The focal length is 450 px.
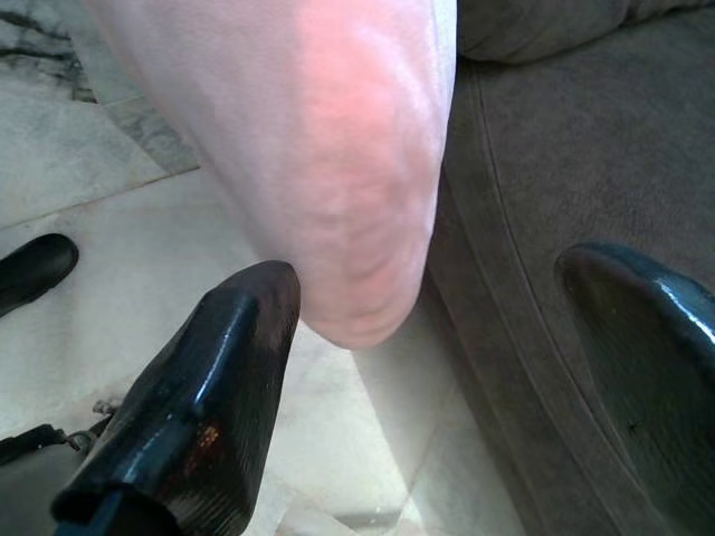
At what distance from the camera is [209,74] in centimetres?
9.3

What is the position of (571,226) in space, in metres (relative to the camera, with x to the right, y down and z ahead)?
(0.157, -0.024, 0.336)

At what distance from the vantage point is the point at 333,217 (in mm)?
103

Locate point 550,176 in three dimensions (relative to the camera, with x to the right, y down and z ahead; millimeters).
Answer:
(142, -60, 338)

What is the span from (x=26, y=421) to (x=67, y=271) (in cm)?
20.4

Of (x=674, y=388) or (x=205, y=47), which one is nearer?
(x=674, y=388)

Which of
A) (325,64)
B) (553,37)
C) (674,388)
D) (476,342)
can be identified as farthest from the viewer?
(476,342)

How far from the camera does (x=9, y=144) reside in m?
0.663

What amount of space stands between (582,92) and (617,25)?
2.36 inches

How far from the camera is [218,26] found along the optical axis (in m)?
0.087

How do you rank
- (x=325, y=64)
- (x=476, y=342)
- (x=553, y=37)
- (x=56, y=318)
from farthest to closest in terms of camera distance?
(x=56, y=318)
(x=476, y=342)
(x=553, y=37)
(x=325, y=64)

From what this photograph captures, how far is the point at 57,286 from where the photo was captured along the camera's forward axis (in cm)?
64.0

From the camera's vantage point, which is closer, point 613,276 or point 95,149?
point 613,276

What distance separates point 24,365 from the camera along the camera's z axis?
1.994 feet

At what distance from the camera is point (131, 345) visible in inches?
25.34

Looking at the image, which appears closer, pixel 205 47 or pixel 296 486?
pixel 205 47

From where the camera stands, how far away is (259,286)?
0.078 meters

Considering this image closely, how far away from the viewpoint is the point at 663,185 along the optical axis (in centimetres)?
33.5

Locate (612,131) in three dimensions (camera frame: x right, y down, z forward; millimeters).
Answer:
(189, -95, 339)

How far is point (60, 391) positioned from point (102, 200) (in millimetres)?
278

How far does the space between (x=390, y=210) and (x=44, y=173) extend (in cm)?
74.0

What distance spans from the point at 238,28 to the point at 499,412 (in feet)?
1.518

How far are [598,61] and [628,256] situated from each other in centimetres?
33.2
